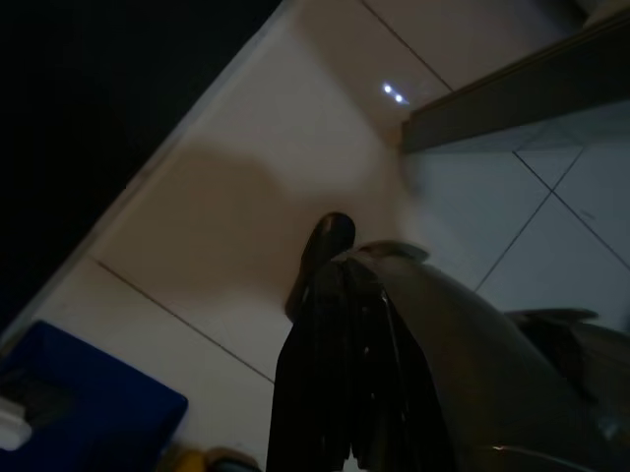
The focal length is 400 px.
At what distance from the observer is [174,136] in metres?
0.583

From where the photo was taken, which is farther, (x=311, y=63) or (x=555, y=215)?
(x=555, y=215)

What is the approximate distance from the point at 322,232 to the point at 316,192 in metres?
0.064

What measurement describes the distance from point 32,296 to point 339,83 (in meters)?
0.548

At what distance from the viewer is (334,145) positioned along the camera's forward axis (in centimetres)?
62.3

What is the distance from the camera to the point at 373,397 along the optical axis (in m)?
0.066

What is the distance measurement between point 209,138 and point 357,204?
0.812 ft

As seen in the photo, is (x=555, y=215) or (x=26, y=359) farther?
(x=555, y=215)

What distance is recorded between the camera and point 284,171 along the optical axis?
2.019ft

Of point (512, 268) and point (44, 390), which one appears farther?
point (512, 268)

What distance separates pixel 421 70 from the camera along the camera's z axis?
0.633 metres

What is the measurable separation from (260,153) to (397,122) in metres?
0.222

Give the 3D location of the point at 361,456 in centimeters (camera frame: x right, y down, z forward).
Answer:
(0.7, 3.6, 6.5)

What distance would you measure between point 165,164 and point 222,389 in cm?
36.3

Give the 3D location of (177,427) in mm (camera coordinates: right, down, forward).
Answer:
(-223, 305, 633)

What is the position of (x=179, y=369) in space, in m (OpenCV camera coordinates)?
(-0.217, 0.211, 0.627)

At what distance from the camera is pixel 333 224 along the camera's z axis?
618mm

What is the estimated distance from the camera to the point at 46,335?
58.1cm

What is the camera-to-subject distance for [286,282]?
2.096 ft

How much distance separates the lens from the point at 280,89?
601mm

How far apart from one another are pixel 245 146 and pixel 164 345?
33.1cm
